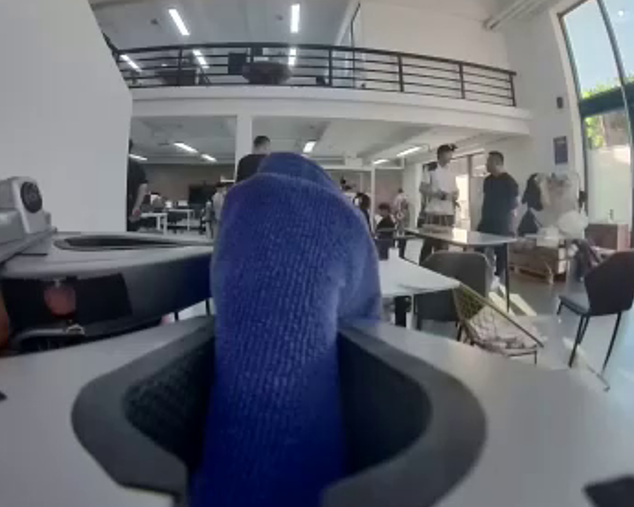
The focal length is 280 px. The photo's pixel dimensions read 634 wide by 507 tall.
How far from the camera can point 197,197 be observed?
26.151ft

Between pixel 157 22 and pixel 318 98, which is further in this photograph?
pixel 157 22

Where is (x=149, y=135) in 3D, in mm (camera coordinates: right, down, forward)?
(-3836, -2579, 5215)

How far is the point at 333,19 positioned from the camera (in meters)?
5.206

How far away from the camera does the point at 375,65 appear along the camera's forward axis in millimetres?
4175

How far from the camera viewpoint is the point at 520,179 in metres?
4.889

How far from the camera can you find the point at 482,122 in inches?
169.44

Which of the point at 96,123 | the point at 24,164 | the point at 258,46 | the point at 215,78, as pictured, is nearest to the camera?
the point at 24,164

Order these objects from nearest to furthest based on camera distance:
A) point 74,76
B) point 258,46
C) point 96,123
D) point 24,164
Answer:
point 24,164
point 74,76
point 96,123
point 258,46

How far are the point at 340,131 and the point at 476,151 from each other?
11.193 feet

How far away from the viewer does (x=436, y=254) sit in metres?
1.496

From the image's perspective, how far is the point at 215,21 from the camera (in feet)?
16.246

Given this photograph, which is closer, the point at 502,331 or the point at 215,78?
the point at 502,331

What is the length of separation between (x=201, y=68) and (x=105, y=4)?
2.609 m

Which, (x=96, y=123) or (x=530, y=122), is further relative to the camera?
(x=530, y=122)

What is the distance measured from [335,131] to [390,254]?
4704mm

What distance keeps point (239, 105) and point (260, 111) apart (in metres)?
0.333

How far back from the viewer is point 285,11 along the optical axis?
485.6 cm

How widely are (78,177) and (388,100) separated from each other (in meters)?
4.249

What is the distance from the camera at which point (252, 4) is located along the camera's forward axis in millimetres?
4519

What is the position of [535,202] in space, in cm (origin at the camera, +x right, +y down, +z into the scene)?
(390.8, -67.8, 434.0)

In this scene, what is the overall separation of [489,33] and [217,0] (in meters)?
6.139

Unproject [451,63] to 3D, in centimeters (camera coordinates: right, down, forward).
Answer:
(264.4, -334.4, 417.7)
